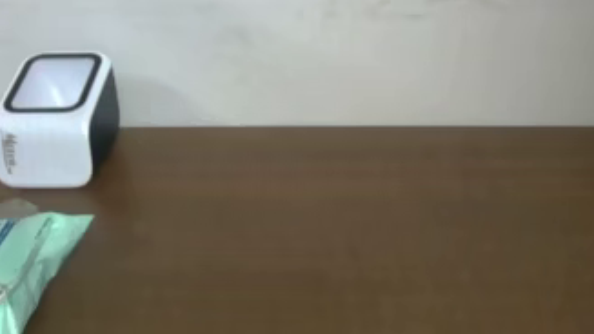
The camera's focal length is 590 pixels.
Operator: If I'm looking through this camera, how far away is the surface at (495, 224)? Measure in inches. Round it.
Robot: 18 inches
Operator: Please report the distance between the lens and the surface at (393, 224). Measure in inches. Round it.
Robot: 18 inches
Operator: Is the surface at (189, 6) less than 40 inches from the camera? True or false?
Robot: true
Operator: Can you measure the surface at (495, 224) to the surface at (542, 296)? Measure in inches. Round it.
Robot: 4 inches
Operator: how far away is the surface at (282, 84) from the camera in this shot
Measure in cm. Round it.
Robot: 63 centimeters
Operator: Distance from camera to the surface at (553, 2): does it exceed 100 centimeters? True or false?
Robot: false
